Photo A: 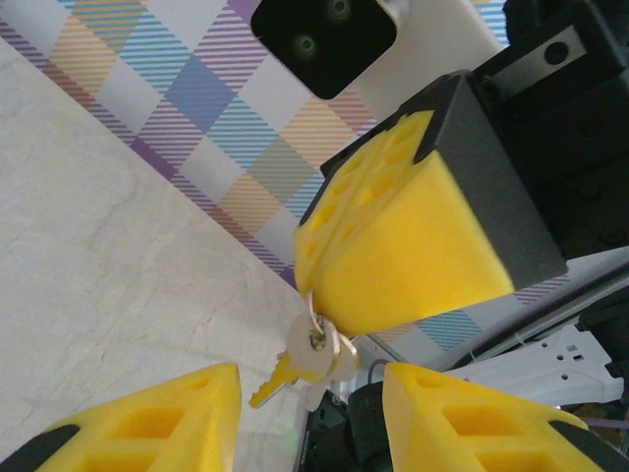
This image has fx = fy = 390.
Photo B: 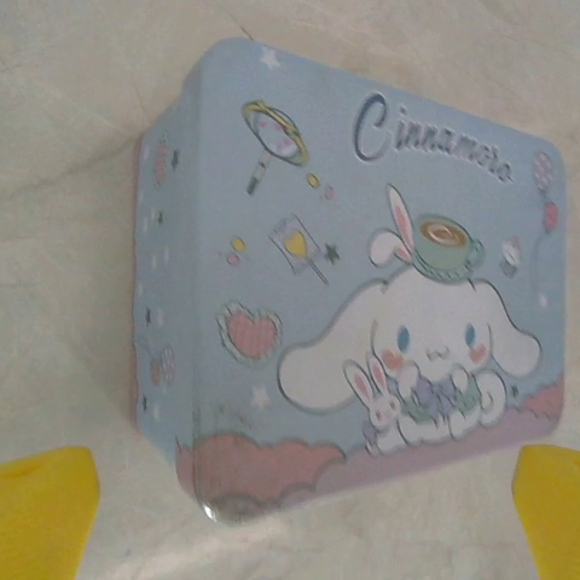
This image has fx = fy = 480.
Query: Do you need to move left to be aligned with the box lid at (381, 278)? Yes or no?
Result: No
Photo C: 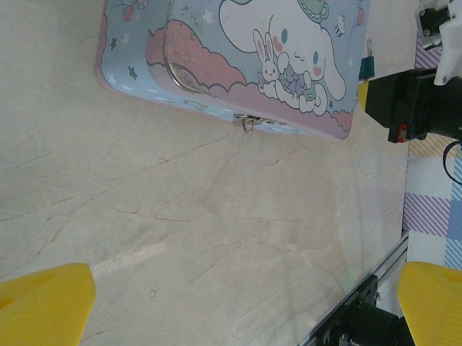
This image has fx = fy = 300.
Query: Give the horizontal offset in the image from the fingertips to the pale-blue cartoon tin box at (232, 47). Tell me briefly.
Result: 0.2 in to the left to line up with the pale-blue cartoon tin box at (232, 47).
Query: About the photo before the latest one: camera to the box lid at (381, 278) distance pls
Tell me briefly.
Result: Roughly 6.0 in.
